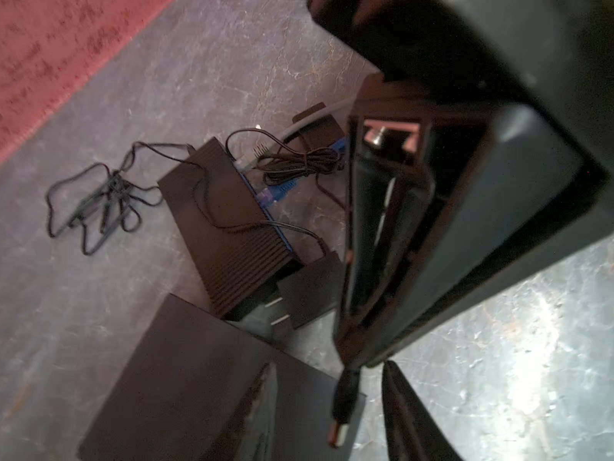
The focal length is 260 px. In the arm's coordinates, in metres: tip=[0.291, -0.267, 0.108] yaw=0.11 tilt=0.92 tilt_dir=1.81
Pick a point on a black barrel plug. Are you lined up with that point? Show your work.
Black barrel plug: pixel (342, 403)
Where the gripper would land if lowered vertically: (326, 379)
Gap right in the picture ≈ 0.006 m
Gap up in the picture ≈ -0.007 m
Picture right, in the arm's axes = (cos(yaw), sin(yaw)) = (cos(0.11), sin(0.11)) = (0.994, 0.110)
Picture up, in the arm's axes = (-sin(yaw), cos(yaw)) = (-0.110, 0.994)
Move = gap right × picture right + gap up × picture up = 0.006 × (0.994, 0.110) + (-0.007) × (-0.110, 0.994) = (0.007, -0.006) m
New position = tip + move = (0.291, -0.267) + (0.007, -0.006) = (0.298, -0.273) m
Length of the move = √(0.007² + (-0.006)²) = 0.009 m
Lined up (within 0.02 m)? 0.009 < 0.02, so yes
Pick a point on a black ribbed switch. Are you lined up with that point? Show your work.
Black ribbed switch: pixel (226, 223)
Where the gripper would land if lowered vertically: (326, 379)
Gap right in the picture ≈ -0.092 m
Gap up in the picture ≈ 0.099 m
Picture right, in the arm's axes = (cos(yaw), sin(yaw)) = (cos(0.11), sin(0.11)) = (0.994, 0.110)
Picture up, in the arm's axes = (-sin(yaw), cos(yaw)) = (-0.110, 0.994)
Move = gap right × picture right + gap up × picture up = -0.092 × (0.994, 0.110) + 0.099 × (-0.110, 0.994) = (-0.102, 0.088) m
New position = tip + move = (0.291, -0.267) + (-0.102, 0.088) = (0.189, -0.179) m
Length of the move = √((-0.102)² + 0.088²) = 0.135 m
Lined up (within 0.02 m)? 0.135 ≥ 0.02, so no
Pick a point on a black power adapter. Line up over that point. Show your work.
Black power adapter: pixel (310, 287)
Where the gripper would land if lowered vertically: (326, 379)
Gap right in the picture ≈ -0.023 m
Gap up in the picture ≈ 0.050 m
Picture right, in the arm's axes = (cos(yaw), sin(yaw)) = (cos(0.11), sin(0.11)) = (0.994, 0.110)
Picture up, in the arm's axes = (-sin(yaw), cos(yaw)) = (-0.110, 0.994)
Move = gap right × picture right + gap up × picture up = -0.023 × (0.994, 0.110) + 0.050 × (-0.110, 0.994) = (-0.028, 0.047) m
New position = tip + move = (0.291, -0.267) + (-0.028, 0.047) = (0.263, -0.220) m
Length of the move = √((-0.028)² + 0.047²) = 0.055 m
Lined up before moving (within 0.02 m)? 0.055 ≥ 0.02, so no
